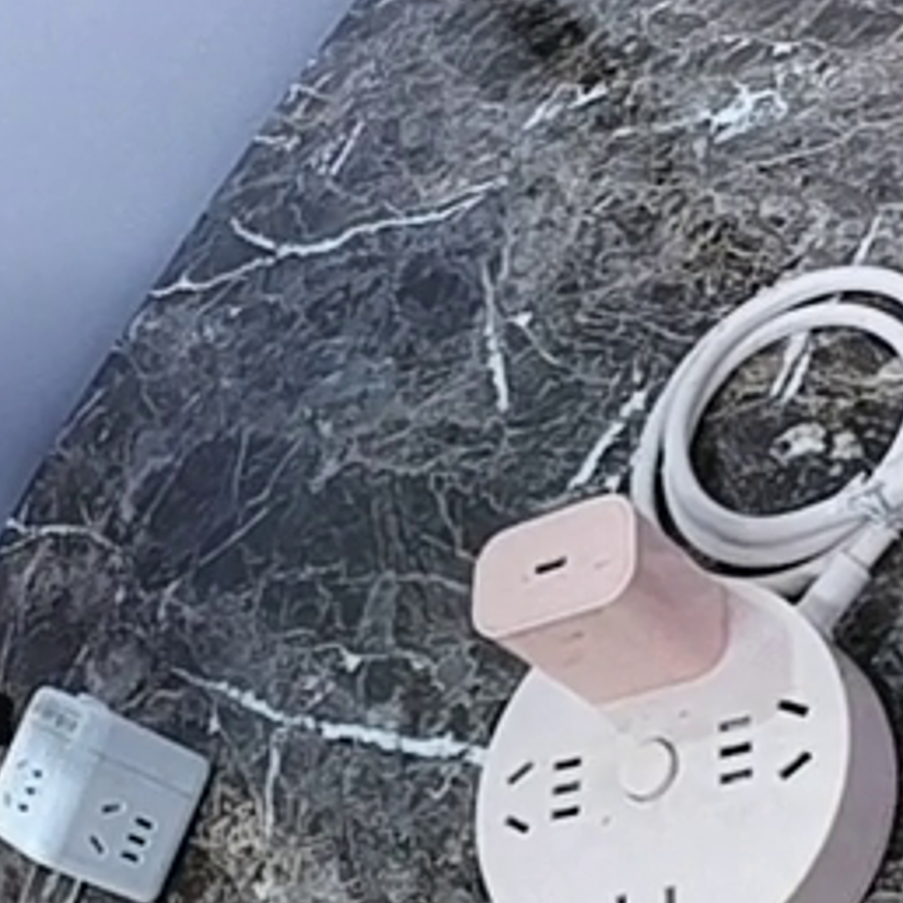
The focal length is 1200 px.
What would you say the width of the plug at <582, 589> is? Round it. 0.06 m
